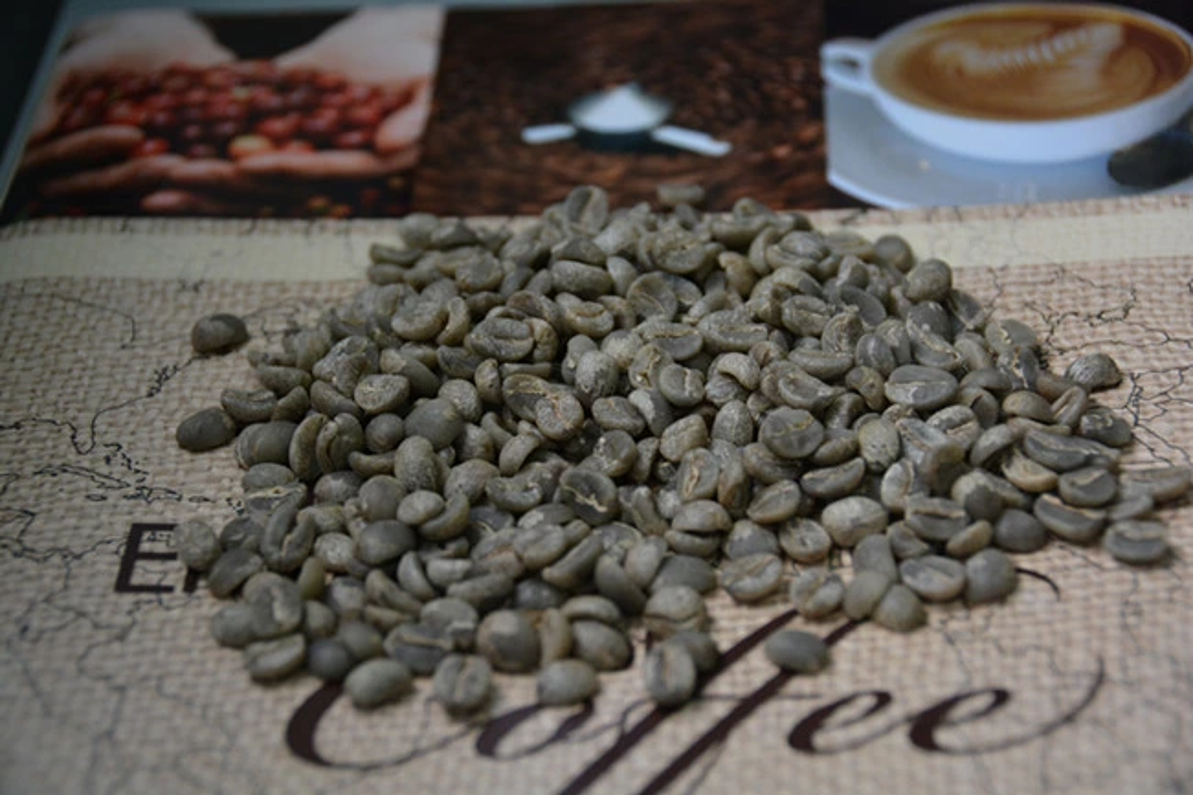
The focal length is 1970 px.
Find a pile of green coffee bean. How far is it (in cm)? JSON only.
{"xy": [639, 452], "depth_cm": 32.2}
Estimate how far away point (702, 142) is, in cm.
40.4
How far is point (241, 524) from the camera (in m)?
0.317
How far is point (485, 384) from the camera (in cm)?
33.0
